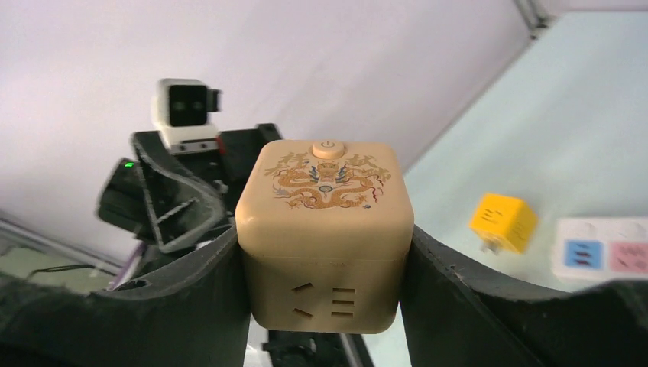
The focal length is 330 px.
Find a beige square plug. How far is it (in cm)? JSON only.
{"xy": [325, 213], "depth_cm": 9.8}
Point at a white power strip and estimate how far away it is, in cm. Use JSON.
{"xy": [601, 244], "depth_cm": 36.8}
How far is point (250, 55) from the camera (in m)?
0.617
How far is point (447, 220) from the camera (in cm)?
58.1
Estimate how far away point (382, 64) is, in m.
0.689
